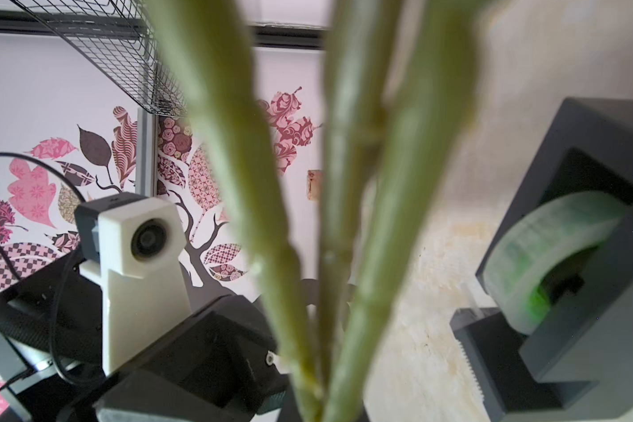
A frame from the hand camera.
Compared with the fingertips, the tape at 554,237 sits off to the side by 6.7 cm to the right.
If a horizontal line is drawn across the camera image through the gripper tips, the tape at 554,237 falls above it.
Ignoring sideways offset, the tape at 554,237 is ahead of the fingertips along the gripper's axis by 1.0 cm.
